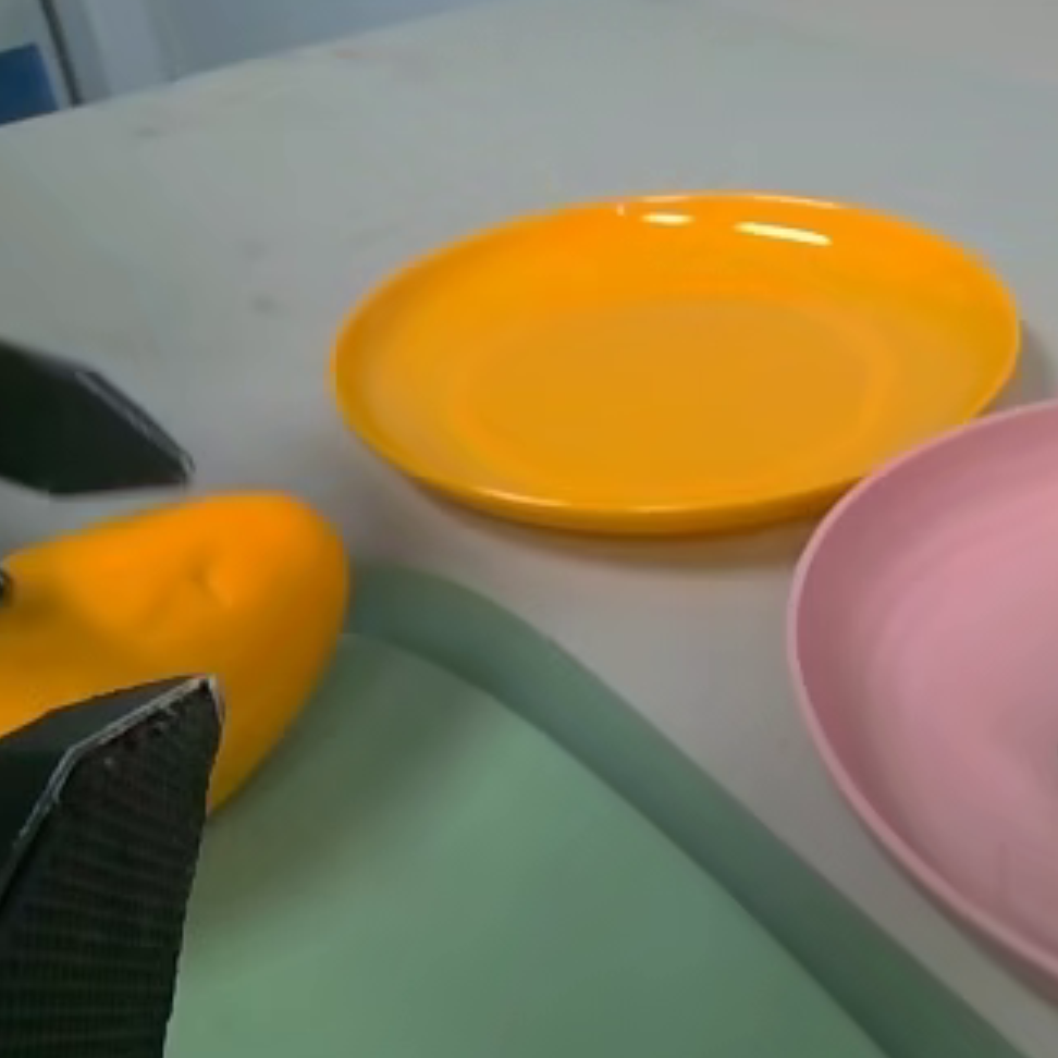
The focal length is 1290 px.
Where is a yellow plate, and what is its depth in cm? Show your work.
Position in the image: (644, 364)
Edges: (334, 364), (1013, 364)
Apparent span = 1013 - 334 = 679 px
Physical span ≈ 19.1 cm
Distance from the camera = focal length × physical span / apparent span = 1290 × 19.1 / 679 = 36.3 cm
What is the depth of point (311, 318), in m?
0.446
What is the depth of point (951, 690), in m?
0.260
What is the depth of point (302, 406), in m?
0.394
